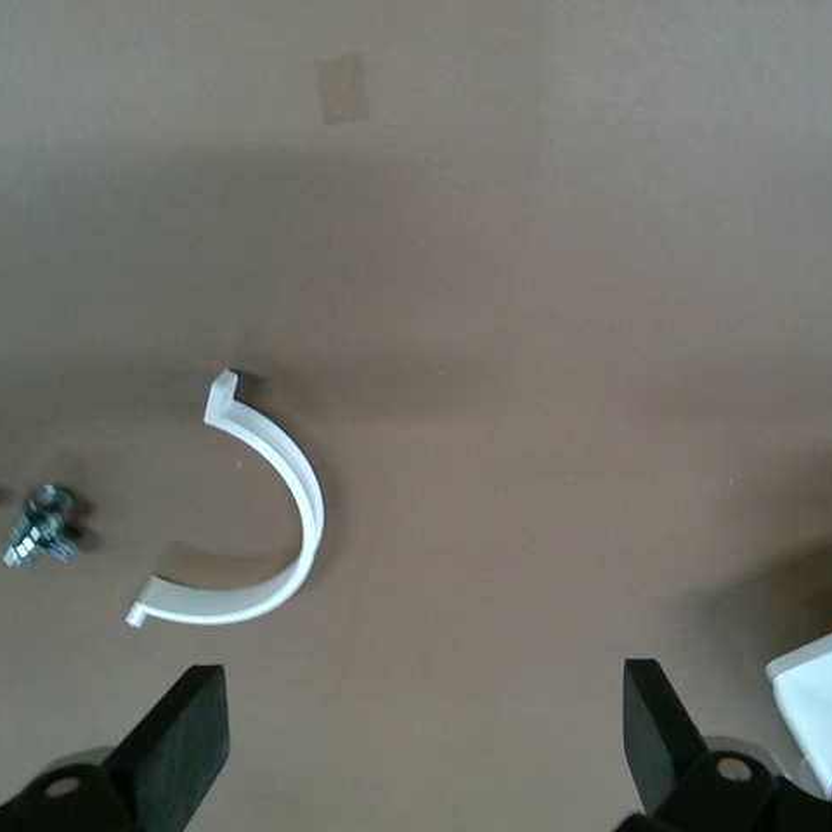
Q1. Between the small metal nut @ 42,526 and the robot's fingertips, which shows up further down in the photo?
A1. the robot's fingertips

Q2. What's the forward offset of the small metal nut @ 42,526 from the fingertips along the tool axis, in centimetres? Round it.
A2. 26 centimeters

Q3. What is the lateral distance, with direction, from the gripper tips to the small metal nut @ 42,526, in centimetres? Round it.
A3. left: 26 centimeters

